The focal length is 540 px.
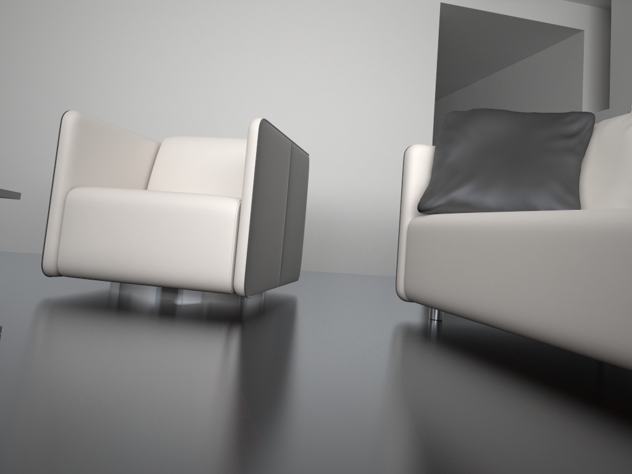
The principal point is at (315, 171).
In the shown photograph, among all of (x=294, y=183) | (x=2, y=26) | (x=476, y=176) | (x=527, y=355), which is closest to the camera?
(x=527, y=355)

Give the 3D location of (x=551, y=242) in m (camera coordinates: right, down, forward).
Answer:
(0.56, 0.17, 1.29)

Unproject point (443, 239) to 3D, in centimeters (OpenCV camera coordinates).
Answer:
(42, 22, 177)

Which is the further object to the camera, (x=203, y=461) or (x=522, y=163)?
(x=522, y=163)

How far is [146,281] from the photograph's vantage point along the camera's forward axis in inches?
72.6

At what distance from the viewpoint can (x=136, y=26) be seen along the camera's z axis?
12.8 feet

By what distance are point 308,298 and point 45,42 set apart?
271cm

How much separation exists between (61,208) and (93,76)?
212 centimetres

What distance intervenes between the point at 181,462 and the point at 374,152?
370cm

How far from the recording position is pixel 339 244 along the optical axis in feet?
13.5

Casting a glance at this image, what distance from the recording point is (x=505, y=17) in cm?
470

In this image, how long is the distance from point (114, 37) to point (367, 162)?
2061mm

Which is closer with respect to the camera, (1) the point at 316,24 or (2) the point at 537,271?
(2) the point at 537,271

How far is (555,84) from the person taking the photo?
5.14 m

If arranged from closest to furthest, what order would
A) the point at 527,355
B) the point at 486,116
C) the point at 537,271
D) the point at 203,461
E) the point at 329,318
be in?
the point at 203,461 → the point at 537,271 → the point at 527,355 → the point at 329,318 → the point at 486,116

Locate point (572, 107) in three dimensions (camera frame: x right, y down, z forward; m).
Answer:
(2.30, -0.58, 4.88)

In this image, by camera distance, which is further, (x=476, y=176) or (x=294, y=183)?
(x=294, y=183)

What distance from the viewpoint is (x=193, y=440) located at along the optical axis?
70 cm

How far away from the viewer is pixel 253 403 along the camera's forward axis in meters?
0.87

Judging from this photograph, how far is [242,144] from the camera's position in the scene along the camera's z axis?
252 centimetres

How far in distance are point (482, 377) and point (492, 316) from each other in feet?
1.13

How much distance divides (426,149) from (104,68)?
104 inches

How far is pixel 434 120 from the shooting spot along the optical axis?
25.0 feet
